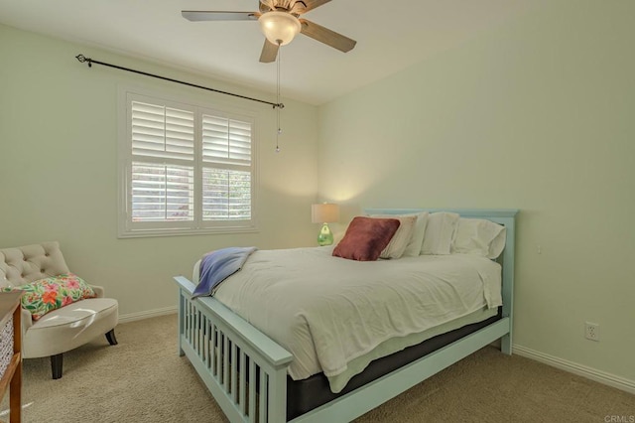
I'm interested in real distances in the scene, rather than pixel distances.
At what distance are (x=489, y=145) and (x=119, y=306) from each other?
394cm

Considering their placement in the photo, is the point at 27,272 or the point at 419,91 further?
the point at 419,91

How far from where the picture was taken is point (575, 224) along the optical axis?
2238 millimetres

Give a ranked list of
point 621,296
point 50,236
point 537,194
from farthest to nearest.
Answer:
point 50,236 > point 537,194 > point 621,296

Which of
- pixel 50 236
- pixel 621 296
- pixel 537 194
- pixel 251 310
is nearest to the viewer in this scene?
pixel 251 310

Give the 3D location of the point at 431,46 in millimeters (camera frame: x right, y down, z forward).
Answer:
(1098, -1596, 2986)

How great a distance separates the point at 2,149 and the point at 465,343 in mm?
4032

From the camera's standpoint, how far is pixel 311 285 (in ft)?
5.06

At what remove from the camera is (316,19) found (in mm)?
2561

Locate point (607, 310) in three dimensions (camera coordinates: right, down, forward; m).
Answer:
(1.98, 0.67, 2.11)

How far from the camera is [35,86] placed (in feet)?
9.22

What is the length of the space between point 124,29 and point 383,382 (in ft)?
11.2

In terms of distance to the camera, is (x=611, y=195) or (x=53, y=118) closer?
(x=611, y=195)

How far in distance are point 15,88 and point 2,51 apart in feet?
1.04

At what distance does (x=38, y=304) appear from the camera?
2.18m

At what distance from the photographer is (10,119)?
8.89 ft

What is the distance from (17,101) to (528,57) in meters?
4.36

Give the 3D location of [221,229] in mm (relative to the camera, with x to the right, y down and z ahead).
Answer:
(-1198, 230, 3867)

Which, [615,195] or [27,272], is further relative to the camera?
[27,272]

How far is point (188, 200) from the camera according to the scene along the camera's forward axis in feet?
11.9

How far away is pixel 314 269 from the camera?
195 centimetres

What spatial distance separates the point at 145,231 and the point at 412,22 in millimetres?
3302

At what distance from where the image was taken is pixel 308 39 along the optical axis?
9.39 ft
